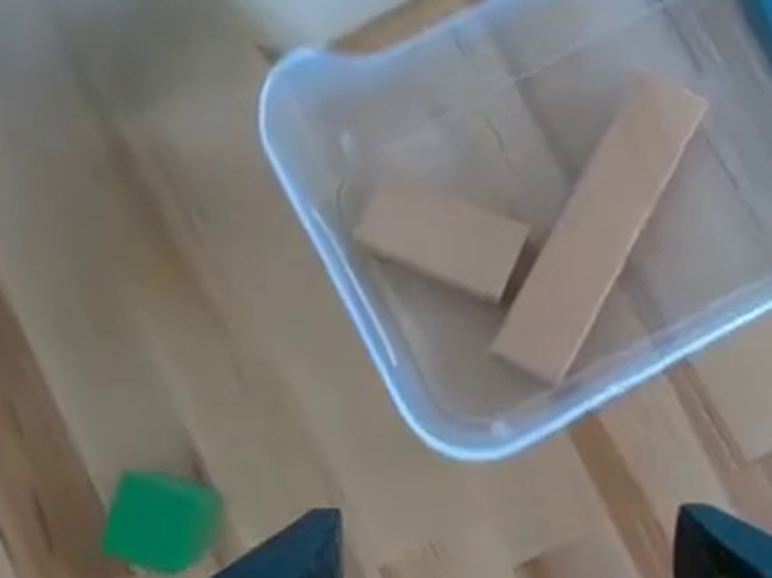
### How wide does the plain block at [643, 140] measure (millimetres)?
~29 millimetres.

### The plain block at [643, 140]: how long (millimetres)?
~121 millimetres.

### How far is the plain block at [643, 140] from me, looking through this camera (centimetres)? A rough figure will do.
~30 centimetres.

